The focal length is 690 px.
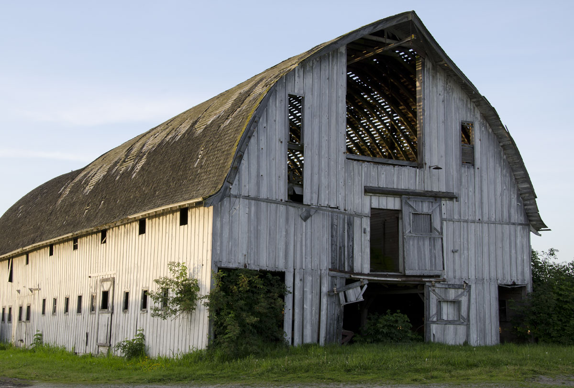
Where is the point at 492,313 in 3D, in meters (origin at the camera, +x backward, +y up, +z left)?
(-23.12, -3.98, -6.86)

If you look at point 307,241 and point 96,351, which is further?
point 96,351

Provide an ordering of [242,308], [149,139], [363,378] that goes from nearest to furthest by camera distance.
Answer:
[363,378] < [242,308] < [149,139]

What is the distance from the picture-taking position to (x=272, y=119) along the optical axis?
20.6 metres

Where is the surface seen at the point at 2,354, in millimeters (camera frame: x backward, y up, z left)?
(-27594, -6407, 11336)

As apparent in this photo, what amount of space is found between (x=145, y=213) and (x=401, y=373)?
9.62 m

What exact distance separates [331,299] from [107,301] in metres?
8.72

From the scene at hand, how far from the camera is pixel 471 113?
24078 mm

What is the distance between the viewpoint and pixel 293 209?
20.7 m

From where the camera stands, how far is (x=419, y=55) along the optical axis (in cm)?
2352

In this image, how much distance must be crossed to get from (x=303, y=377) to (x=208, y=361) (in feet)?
10.4

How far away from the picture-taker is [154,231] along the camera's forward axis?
72.7 feet

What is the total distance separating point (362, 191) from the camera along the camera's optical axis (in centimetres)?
2209

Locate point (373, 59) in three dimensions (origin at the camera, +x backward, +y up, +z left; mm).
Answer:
(-25125, 4879, -3151)

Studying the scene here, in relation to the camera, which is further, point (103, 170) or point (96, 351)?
point (103, 170)

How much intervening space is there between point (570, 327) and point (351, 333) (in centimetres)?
723

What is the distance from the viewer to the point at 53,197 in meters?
32.7

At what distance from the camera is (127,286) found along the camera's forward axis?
76.9ft

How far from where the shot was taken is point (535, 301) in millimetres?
23109

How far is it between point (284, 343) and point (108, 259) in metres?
8.57

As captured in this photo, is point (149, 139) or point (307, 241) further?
point (149, 139)

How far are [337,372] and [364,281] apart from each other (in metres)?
5.27

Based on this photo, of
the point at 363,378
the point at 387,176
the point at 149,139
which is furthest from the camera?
the point at 149,139
